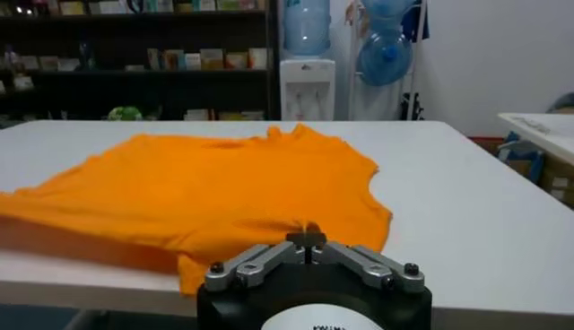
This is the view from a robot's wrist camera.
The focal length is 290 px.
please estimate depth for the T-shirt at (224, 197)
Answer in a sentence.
Its depth is about 41.9 cm.
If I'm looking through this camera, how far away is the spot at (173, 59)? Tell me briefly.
Depth: 189.0 cm.
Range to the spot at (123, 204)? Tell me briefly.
40.0 cm or so.
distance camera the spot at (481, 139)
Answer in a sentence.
It's roughly 195.6 cm from the lens.
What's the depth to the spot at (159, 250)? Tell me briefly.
Somewhere near 29.0 cm.
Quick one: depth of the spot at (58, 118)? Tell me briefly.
About 178.6 cm.
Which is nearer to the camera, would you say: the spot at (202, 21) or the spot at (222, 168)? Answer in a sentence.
Pretty sure it's the spot at (222, 168).
